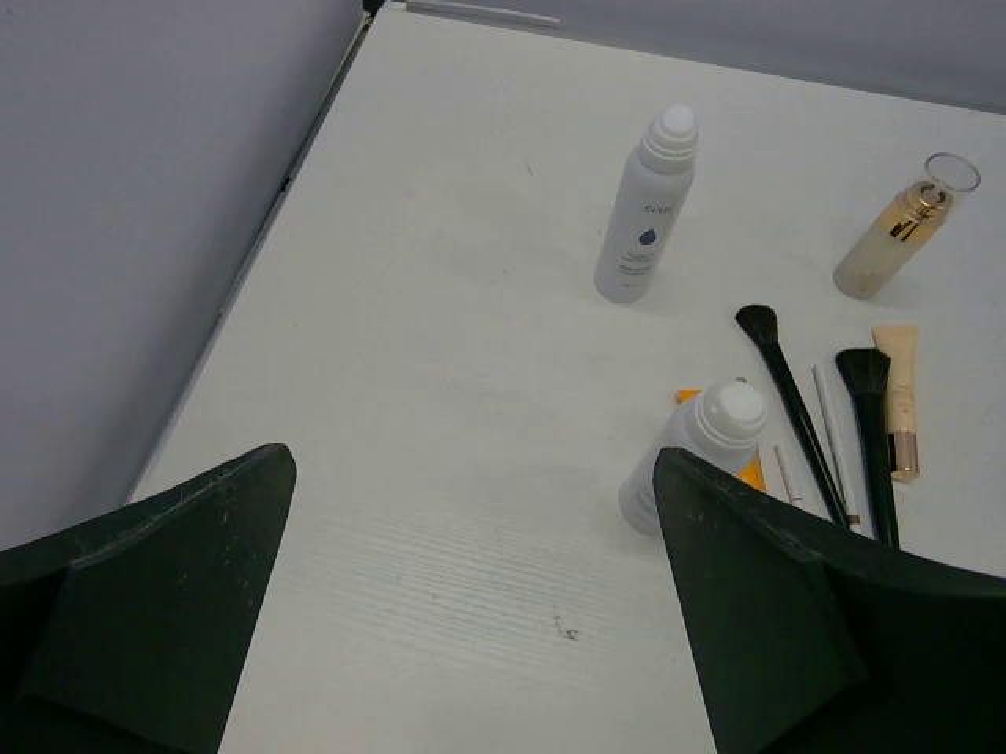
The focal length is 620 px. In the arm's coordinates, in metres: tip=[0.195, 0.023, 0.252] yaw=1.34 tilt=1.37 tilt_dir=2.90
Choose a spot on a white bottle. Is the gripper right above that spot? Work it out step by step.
White bottle: pixel (657, 173)
Where the gripper would land: (474, 608)
Error right in the picture: about 0.103 m
Error up in the picture: about 0.222 m
Picture right, in the arm's axes = (cos(yaw), sin(yaw)) = (cos(1.34), sin(1.34)) = (0.229, 0.973)
Picture up, in the arm's axes = (-sin(yaw), cos(yaw)) = (-0.973, 0.229)
Move = error right * picture right + error up * picture up = 0.103 * (0.229, 0.973) + 0.222 * (-0.973, 0.229) = (-0.192, 0.151) m
Goal = tip + move = (0.195, 0.023) + (-0.192, 0.151) = (0.003, 0.174) m
Distance to move = sqrt((-0.192)^2 + 0.151^2) = 0.244 m
Lined up (within 0.02 m)? 0.244 >= 0.02, so no
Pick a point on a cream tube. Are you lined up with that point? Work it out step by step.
Cream tube: pixel (896, 338)
Where the gripper would land: (474, 608)
Error right in the picture: about 0.313 m
Error up in the picture: about 0.192 m
Picture right, in the arm's axes = (cos(yaw), sin(yaw)) = (cos(1.34), sin(1.34)) = (0.229, 0.973)
Picture up, in the arm's axes = (-sin(yaw), cos(yaw)) = (-0.973, 0.229)
Move = error right * picture right + error up * picture up = 0.313 * (0.229, 0.973) + 0.192 * (-0.973, 0.229) = (-0.115, 0.349) m
Goal = tip + move = (0.195, 0.023) + (-0.115, 0.349) = (0.080, 0.372) m
Distance to move = sqrt((-0.115)^2 + 0.349^2) = 0.367 m
Lined up (within 0.02 m)? 0.367 >= 0.02, so no
